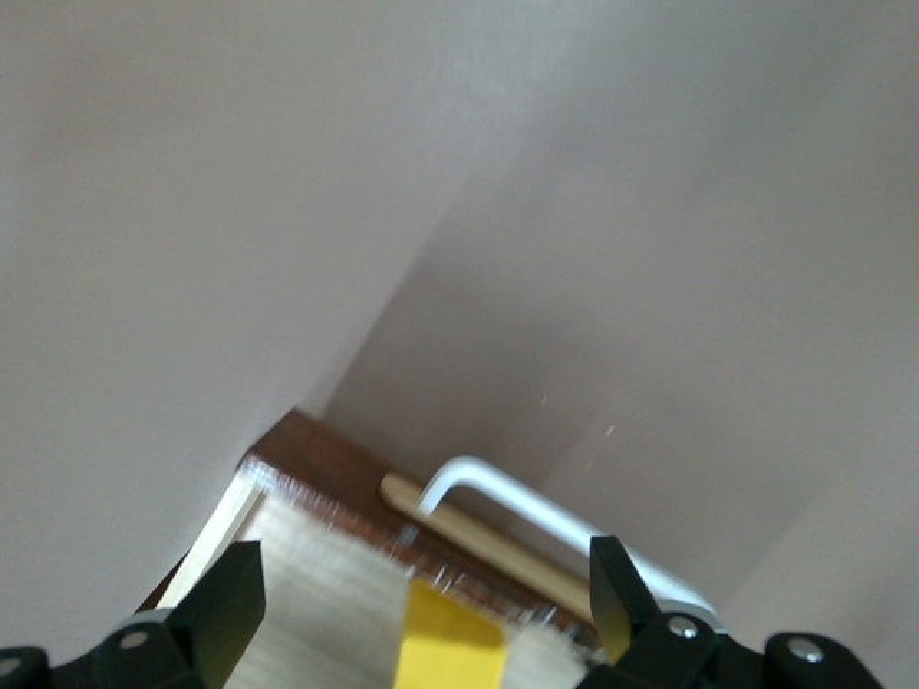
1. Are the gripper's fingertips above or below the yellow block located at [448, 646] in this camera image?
above
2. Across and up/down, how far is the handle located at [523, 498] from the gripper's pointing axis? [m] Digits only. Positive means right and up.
(0.041, -0.025)
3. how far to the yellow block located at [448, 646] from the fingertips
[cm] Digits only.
11.9
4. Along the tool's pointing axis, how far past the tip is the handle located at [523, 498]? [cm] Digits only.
9.9
